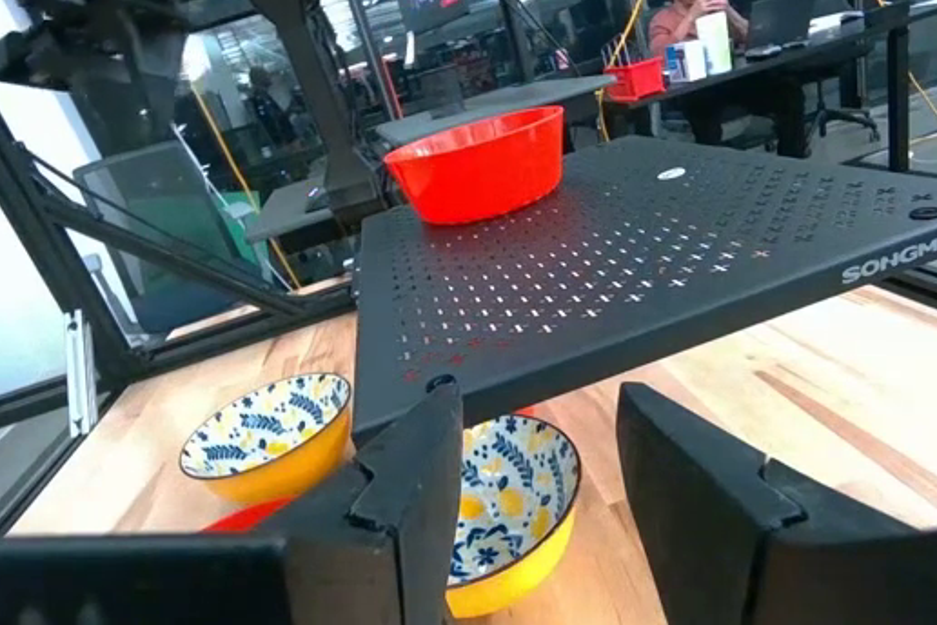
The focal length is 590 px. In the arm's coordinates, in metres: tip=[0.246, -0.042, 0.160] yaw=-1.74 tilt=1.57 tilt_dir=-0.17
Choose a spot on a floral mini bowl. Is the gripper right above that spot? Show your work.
Floral mini bowl: at (522, 460)
Where the gripper would land: below the picture
Offset right in the picture: about -0.029 m
Offset up in the picture: about 0.184 m
Picture right, in the arm's axes = (cos(yaw), sin(yaw)) = (cos(-1.74), sin(-1.74)) = (-0.168, -0.986)
Picture up, in the arm's axes = (-sin(yaw), cos(yaw)) = (0.986, -0.168)
Move = offset right * picture right + offset up * picture up = -0.029 * (-0.168, -0.986) + 0.184 * (0.986, -0.168) = (0.186, -0.002) m
Target = tip + move = (0.246, -0.042) + (0.186, -0.002) = (0.432, -0.044) m
Distance to move = sqrt(0.186^2 + (-0.002)^2) = 0.186 m
Lined up (within 0.02 m)? 0.186 >= 0.02, so no
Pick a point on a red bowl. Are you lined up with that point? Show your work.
Red bowl: at (476, 169)
Where the gripper would land: below the picture
Offset right in the picture: about -0.012 m
Offset up in the picture: about 0.258 m
Picture right, in the arm's axes = (cos(yaw), sin(yaw)) = (cos(-1.74), sin(-1.74)) = (-0.168, -0.986)
Picture up, in the arm's axes = (-sin(yaw), cos(yaw)) = (0.986, -0.168)
Move = offset right * picture right + offset up * picture up = -0.012 * (-0.168, -0.986) + 0.258 * (0.986, -0.168) = (0.256, -0.032) m
Target = tip + move = (0.246, -0.042) + (0.256, -0.032) = (0.502, -0.074) m
Distance to move = sqrt(0.256^2 + (-0.032)^2) = 0.258 m
Lined up (within 0.02 m)? 0.258 >= 0.02, so no
